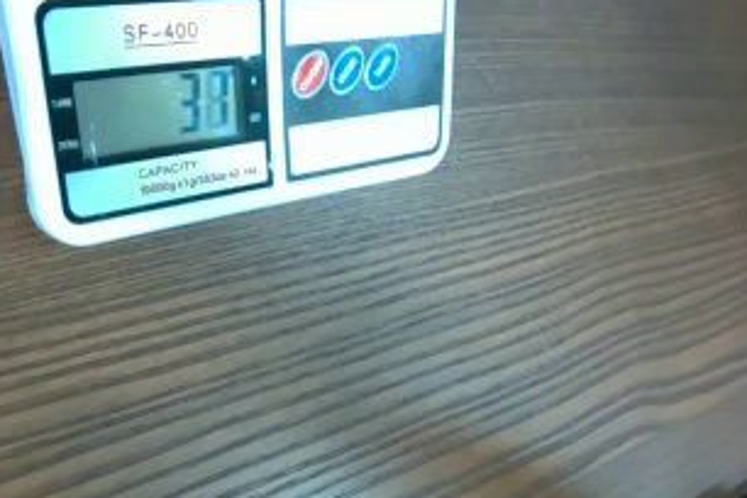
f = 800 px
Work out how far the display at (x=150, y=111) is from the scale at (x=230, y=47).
~1.2 in
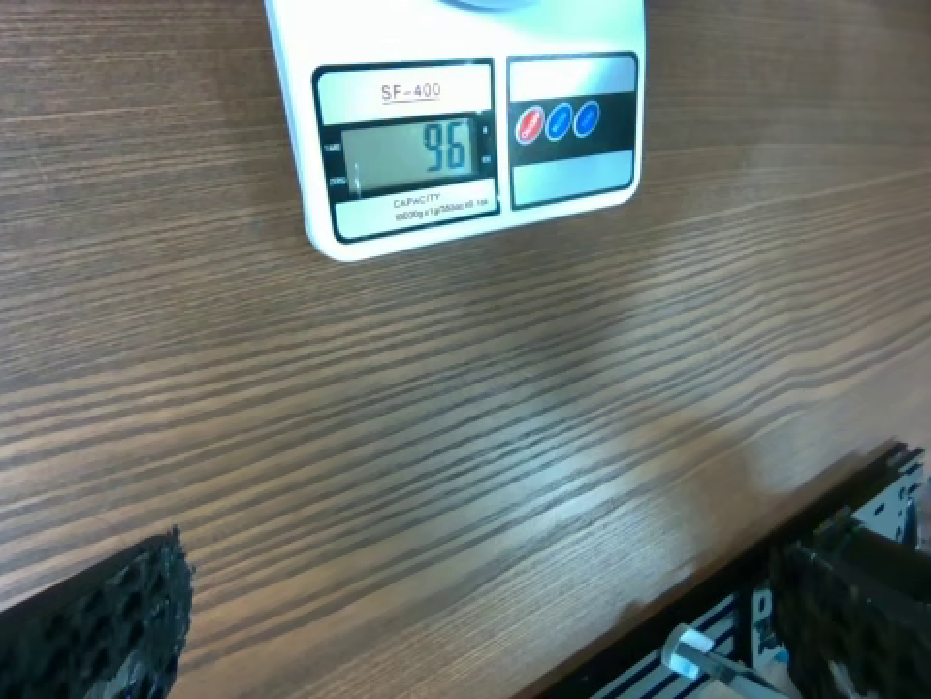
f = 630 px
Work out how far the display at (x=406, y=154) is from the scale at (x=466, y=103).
~1.1 in
